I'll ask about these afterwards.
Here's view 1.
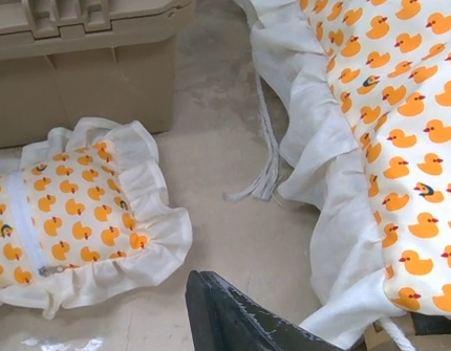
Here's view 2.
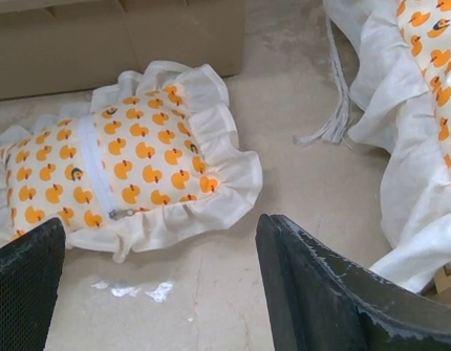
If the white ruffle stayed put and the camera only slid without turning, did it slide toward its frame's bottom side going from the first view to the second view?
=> yes
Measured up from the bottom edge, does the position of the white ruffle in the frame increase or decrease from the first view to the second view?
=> increase
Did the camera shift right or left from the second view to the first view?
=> right
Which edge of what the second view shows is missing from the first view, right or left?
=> left
